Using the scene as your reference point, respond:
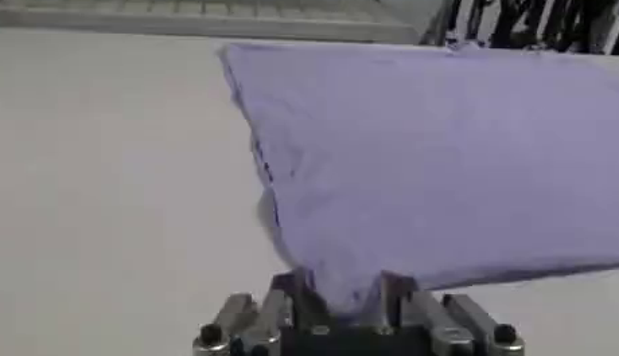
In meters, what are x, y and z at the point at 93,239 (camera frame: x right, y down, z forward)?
(-0.112, 0.032, 0.232)

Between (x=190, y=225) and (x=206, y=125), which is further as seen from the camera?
(x=206, y=125)

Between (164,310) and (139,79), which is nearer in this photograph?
(164,310)

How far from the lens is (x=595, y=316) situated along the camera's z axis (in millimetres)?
218

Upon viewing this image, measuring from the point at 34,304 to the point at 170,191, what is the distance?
0.098m

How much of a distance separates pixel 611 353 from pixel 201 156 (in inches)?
10.19

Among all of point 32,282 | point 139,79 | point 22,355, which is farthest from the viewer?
point 139,79

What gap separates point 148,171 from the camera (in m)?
0.289

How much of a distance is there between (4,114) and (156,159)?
0.133 meters

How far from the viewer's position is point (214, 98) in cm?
38.9

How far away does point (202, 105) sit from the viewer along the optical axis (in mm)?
376

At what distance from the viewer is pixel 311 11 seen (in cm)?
101.2

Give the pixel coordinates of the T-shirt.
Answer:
[478, 155]

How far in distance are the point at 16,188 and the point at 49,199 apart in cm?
2.3

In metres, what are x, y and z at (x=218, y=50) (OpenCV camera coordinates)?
(-0.100, -0.141, 0.493)

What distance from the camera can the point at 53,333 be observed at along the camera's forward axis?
185 mm

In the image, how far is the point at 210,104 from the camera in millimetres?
380

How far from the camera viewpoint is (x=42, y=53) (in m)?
0.443
